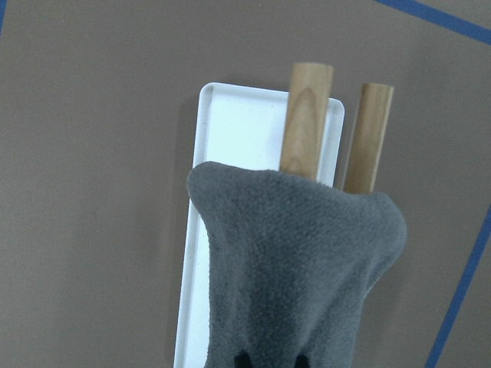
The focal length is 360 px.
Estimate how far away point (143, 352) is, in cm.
28.7
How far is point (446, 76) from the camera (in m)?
0.272
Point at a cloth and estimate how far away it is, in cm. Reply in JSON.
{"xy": [301, 247], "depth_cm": 11.9}
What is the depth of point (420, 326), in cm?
30.9
